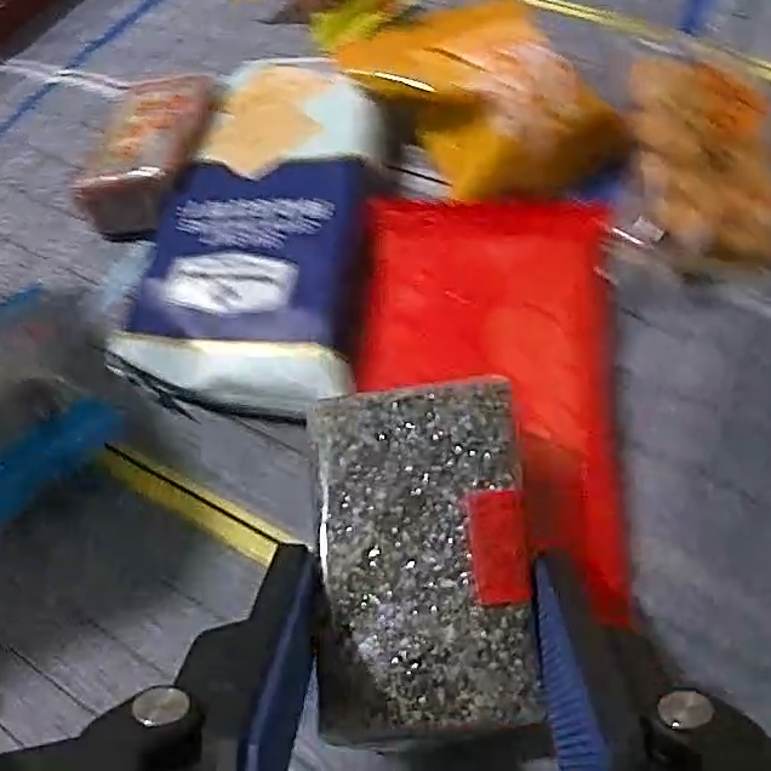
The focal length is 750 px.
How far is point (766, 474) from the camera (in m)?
0.154
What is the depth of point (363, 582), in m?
0.110
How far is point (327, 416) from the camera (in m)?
0.121
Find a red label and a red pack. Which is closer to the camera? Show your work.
Red label: at (497, 534), depth ~ 11.1 cm
Red pack: at (478, 287), depth ~ 17.1 cm
Compare the depths: 11.1 < 17.1
Closer: red label
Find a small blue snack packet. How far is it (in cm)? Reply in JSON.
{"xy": [241, 303], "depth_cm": 16.9}
